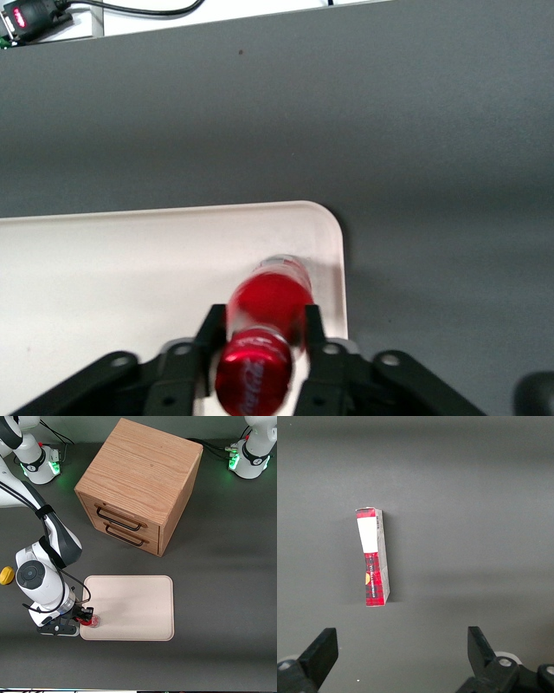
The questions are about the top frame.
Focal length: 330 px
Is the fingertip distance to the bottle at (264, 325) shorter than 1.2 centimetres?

No.

